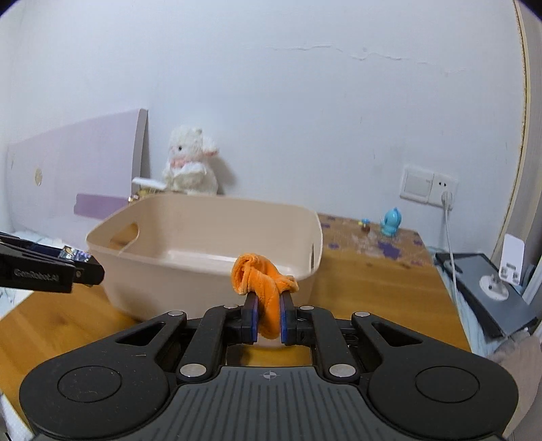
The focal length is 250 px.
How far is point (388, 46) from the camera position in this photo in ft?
1.48

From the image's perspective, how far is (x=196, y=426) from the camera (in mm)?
38

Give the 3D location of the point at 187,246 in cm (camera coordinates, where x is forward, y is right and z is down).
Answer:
(45.6, -15.2, 1.6)

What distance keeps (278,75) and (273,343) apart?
614mm

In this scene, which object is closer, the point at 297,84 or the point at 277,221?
the point at 277,221

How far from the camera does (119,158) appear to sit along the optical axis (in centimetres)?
70.0

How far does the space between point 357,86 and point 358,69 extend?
0.156ft

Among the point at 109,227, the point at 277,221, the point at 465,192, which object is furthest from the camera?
the point at 465,192

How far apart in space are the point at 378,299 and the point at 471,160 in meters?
0.51

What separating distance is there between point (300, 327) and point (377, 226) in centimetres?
61.8

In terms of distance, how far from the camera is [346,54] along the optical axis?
49.2cm

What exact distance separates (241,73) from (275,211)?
447 millimetres

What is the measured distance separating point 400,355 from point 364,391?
0.02 meters

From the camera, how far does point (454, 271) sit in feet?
1.57

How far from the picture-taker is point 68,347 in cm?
23.5

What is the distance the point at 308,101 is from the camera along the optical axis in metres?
0.57

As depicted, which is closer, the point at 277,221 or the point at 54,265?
the point at 54,265

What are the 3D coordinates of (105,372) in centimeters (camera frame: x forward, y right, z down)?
(4.8, -4.2, 3.5)

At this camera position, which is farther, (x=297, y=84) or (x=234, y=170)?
(x=234, y=170)

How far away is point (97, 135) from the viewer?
2.321 ft

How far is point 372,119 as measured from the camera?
1.807 ft

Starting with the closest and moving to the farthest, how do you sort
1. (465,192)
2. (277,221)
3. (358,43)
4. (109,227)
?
(109,227)
(277,221)
(358,43)
(465,192)

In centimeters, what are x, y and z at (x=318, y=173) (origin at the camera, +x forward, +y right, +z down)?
(65.1, 13.3, -17.1)
